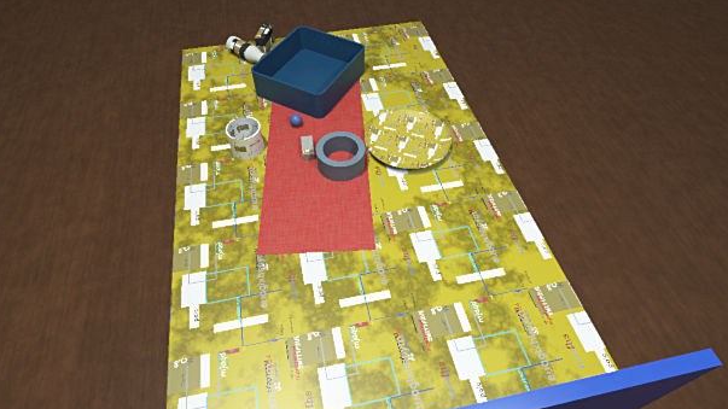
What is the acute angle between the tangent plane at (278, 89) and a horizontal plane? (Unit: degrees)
About 90°
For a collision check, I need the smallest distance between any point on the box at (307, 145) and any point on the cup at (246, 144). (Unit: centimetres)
About 8.5 centimeters
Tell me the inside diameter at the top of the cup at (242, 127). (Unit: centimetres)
About 6.8 centimeters
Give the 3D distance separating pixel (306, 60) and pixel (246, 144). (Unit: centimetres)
About 37.5 centimeters
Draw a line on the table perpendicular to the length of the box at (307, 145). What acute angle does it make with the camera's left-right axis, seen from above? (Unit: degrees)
About 10°
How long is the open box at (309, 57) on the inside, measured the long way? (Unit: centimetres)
About 22.1 centimeters
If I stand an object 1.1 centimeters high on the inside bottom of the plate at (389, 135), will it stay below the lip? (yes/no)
Yes
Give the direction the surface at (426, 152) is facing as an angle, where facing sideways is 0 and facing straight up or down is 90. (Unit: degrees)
About 89°
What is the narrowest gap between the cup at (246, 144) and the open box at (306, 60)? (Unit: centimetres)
About 12.0 centimeters
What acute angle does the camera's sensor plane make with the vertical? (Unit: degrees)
About 53°
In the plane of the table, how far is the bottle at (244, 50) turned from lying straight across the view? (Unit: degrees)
About 37°
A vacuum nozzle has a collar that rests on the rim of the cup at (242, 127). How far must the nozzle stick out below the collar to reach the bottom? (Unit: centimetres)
About 5.9 centimeters
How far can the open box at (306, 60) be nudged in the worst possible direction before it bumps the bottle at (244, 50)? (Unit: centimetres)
About 4.1 centimeters
